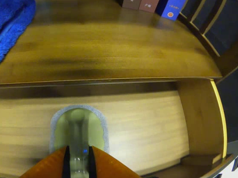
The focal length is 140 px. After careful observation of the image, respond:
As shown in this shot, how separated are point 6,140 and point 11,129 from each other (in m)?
0.03

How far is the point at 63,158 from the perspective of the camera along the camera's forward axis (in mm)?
99

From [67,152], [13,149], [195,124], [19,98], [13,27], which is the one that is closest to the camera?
[67,152]

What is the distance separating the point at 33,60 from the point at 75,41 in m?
0.06

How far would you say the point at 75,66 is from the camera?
151 millimetres

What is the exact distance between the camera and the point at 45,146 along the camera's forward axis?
197 mm

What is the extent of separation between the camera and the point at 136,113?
0.884ft

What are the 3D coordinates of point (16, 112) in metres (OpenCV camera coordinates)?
(-0.188, 0.051, 0.208)

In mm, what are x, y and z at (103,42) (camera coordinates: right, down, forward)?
(-17, -72, 180)

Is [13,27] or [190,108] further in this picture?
[190,108]

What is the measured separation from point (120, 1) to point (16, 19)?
0.21 meters

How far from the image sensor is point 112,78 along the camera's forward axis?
0.15 metres

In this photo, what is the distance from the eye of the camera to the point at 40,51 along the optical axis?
0.15 m

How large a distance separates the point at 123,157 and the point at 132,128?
62 mm

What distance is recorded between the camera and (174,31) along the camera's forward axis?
0.24 metres

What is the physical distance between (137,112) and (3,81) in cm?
23.3

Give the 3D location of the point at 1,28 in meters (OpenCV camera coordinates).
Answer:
(-0.142, -0.094, 0.116)

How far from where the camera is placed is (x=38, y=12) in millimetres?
190

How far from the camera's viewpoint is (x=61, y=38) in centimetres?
16.8

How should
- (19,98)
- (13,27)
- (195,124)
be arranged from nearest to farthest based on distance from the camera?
1. (13,27)
2. (19,98)
3. (195,124)

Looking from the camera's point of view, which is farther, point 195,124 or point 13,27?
point 195,124

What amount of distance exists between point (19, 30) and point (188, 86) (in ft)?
1.08

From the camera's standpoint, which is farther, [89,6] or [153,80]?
[89,6]
